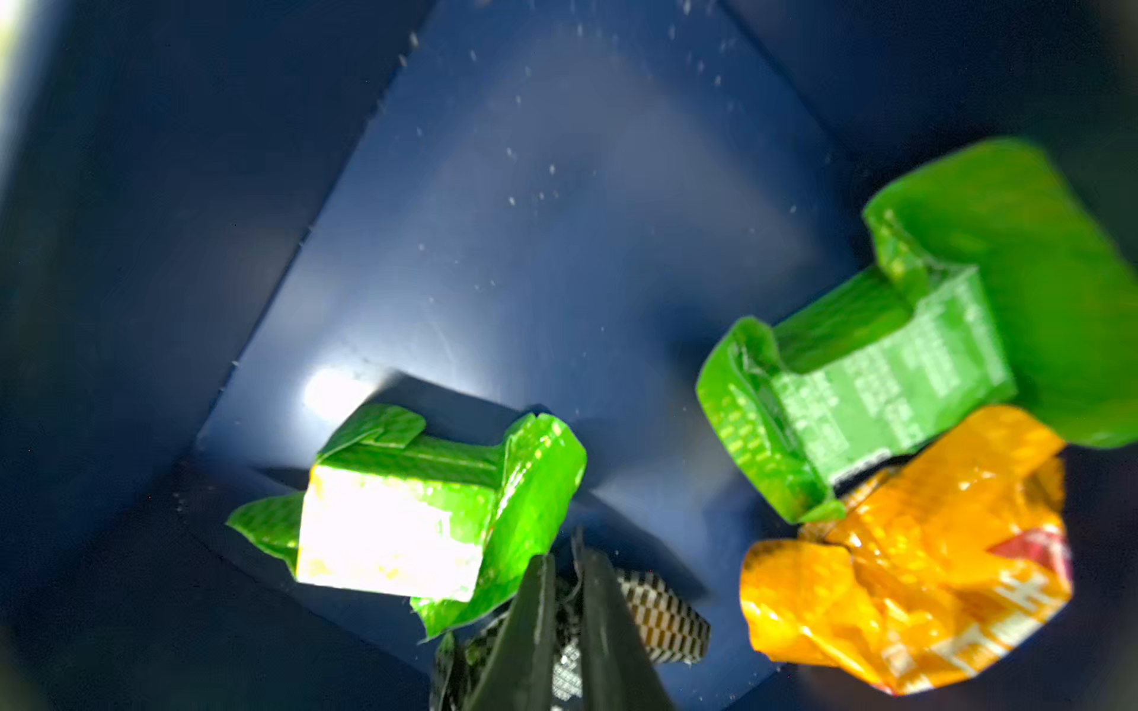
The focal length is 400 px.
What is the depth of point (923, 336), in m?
0.077
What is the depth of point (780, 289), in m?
0.095
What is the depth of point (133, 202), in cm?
4.7
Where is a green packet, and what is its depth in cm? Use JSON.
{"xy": [421, 516], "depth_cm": 9.5}
